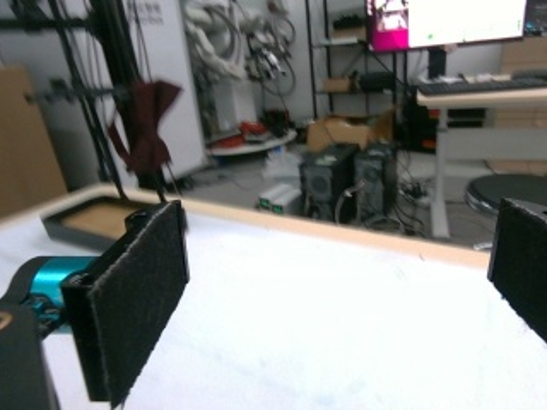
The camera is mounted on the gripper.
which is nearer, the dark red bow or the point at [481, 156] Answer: The dark red bow.
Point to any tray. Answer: [77, 229]
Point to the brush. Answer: This image doesn't seem to have a brush in it.
